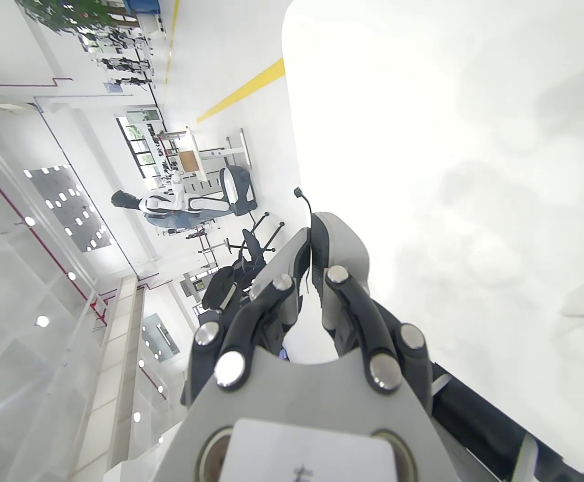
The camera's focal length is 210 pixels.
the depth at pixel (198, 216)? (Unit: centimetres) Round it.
283 cm
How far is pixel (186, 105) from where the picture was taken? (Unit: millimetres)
4328 mm
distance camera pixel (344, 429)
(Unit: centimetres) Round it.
5 cm
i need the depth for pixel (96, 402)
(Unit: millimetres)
3872 mm
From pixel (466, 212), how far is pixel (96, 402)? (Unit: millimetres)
6560 mm
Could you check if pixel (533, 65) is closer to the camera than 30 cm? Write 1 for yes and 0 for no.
1
